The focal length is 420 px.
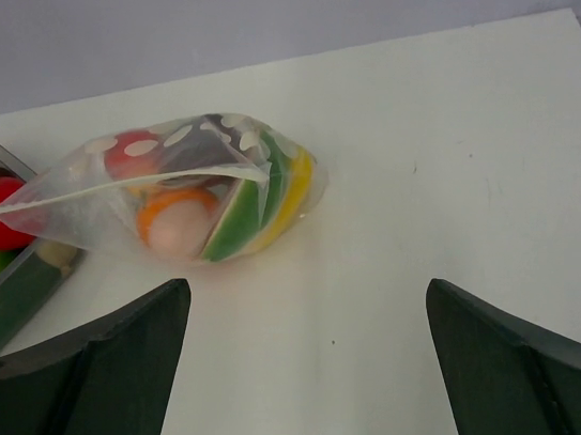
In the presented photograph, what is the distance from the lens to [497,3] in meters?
0.527

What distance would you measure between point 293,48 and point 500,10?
27.4cm

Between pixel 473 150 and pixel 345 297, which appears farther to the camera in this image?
pixel 473 150

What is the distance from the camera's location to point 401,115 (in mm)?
499

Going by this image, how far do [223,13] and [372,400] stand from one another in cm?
49.5

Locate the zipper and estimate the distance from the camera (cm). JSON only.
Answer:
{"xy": [157, 175], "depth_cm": 35.2}

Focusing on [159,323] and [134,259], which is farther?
[134,259]

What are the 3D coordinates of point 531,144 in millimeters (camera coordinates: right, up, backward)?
(257, 78, -436)

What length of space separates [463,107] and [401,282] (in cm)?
23.1

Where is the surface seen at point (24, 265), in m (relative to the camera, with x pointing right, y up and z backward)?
(-0.263, -0.048, -0.422)

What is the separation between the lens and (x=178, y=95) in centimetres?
62.4

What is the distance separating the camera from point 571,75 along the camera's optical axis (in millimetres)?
468

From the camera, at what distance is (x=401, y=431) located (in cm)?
33.0

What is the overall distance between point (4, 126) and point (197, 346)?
536mm

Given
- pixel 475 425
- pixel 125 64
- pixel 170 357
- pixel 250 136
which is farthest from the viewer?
pixel 125 64

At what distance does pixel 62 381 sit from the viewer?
7.6 centimetres

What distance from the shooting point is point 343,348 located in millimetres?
377

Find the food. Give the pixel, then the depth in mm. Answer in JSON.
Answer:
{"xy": [173, 226], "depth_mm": 350}

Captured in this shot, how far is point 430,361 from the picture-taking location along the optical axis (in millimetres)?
352
